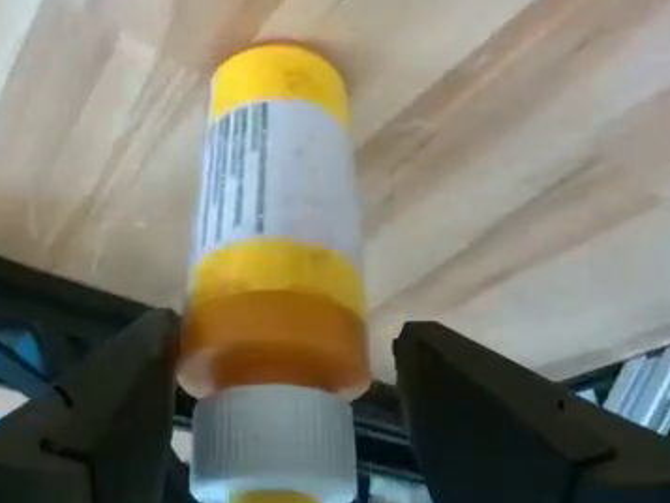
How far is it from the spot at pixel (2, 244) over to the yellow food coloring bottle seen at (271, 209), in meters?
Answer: Roughly 0.135 m in a straight line.
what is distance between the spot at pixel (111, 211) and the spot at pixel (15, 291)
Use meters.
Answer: Approximately 0.050 m.
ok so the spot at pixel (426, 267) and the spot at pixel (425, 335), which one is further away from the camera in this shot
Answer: The spot at pixel (426, 267).
